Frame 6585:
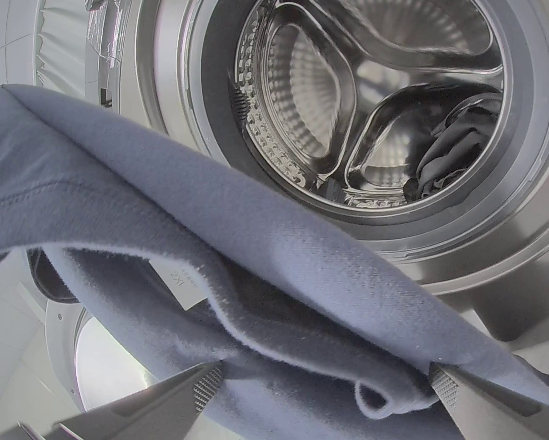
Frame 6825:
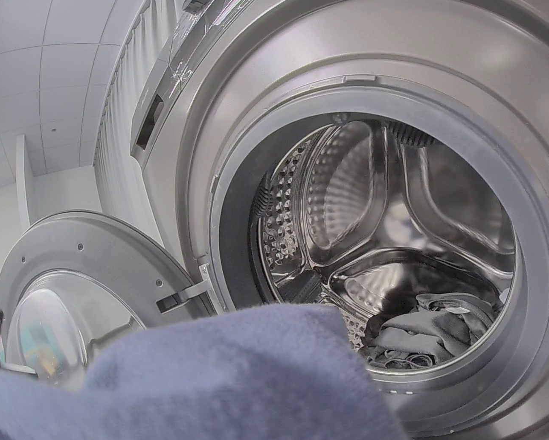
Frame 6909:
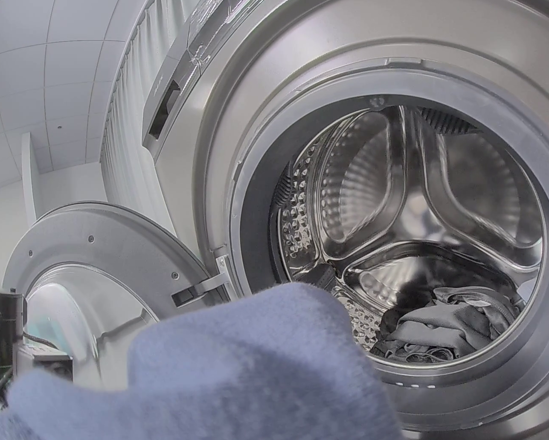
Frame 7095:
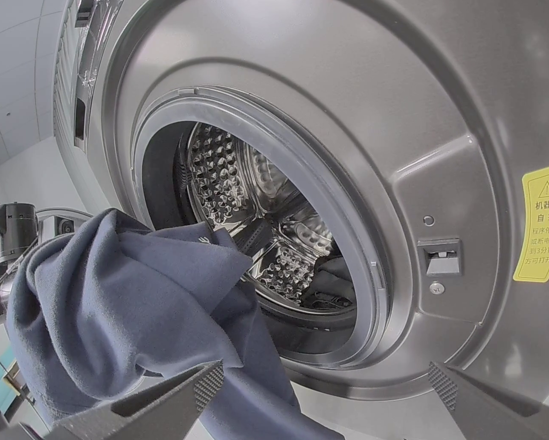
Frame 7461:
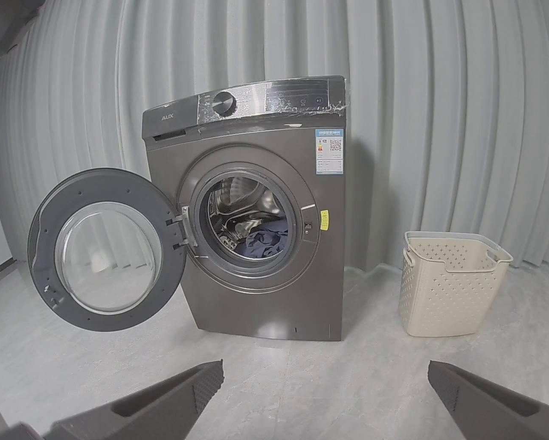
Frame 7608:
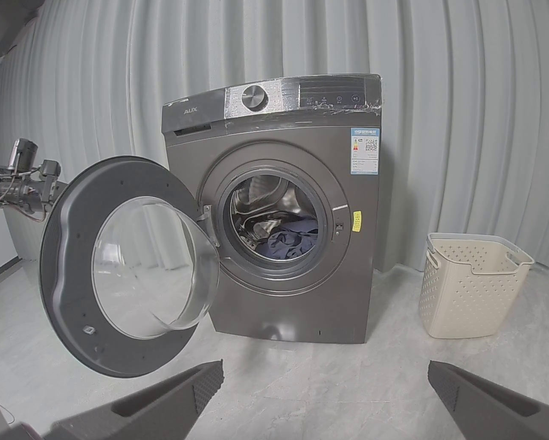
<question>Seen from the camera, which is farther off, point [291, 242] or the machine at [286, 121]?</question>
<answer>point [291, 242]</answer>
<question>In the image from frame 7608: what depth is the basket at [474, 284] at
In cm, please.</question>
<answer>51.5 cm</answer>
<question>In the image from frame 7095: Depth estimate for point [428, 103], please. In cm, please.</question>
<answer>6.9 cm</answer>
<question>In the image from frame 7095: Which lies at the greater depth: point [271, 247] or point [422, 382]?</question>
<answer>point [271, 247]</answer>
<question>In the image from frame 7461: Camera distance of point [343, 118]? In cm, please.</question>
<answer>49.6 cm</answer>
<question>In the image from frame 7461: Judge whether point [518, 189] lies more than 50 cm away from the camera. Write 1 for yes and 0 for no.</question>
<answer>1</answer>
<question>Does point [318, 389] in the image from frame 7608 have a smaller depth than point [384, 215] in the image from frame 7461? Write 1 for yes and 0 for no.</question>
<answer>1</answer>
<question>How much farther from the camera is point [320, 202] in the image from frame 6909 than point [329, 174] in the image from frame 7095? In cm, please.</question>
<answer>41.1 cm</answer>
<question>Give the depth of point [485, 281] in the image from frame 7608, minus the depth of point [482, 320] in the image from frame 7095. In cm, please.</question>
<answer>41.4 cm</answer>
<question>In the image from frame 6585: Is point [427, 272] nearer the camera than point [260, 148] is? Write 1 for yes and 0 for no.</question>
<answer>1</answer>
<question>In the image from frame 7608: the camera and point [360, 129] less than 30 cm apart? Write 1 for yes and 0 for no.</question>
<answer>0</answer>
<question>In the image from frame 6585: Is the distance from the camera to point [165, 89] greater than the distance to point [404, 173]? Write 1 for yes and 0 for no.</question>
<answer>0</answer>
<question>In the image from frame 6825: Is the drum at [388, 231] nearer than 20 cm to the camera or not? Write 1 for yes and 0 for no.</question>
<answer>0</answer>
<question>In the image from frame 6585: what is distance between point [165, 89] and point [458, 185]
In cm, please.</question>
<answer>35.8 cm</answer>
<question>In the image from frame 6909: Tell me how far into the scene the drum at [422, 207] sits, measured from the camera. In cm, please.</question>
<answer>34.3 cm</answer>
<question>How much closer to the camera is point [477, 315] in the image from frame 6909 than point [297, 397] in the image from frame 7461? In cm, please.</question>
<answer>33.9 cm</answer>
